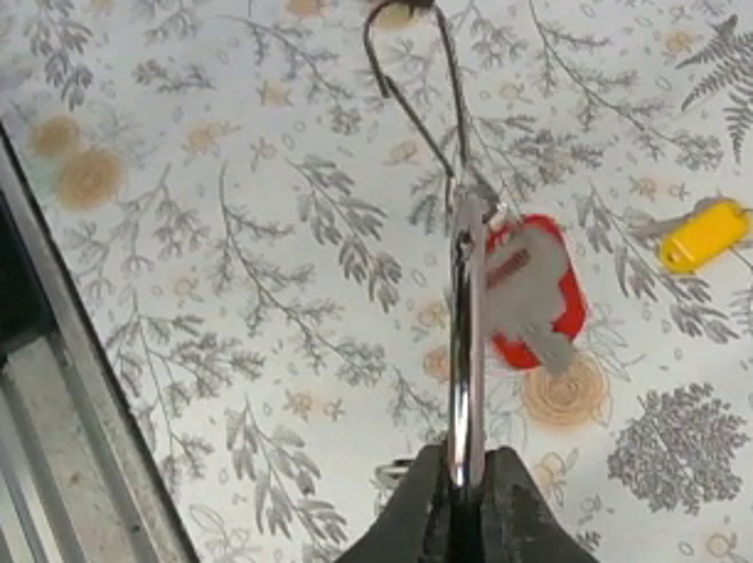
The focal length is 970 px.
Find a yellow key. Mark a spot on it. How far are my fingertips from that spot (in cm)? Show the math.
Where the fingertips would meet: at (471, 463), depth ≈ 14.9 cm
Yellow key: at (722, 222), depth ≈ 46.7 cm
Forward = object depth - fingertip depth = 46.7 - 14.9 = 31.8 cm
Right of the fingertips ≈ 12.0 cm
Down from the fingertips ≈ -7.7 cm
Distance = sqrt(forward^2 + right^2 + down^2) = sqrt(31.8^2 + 12.0^2 + (-7.7)^2) = 34.9 cm
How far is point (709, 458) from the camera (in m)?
0.42
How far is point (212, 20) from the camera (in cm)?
57.1
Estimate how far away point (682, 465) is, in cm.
42.4
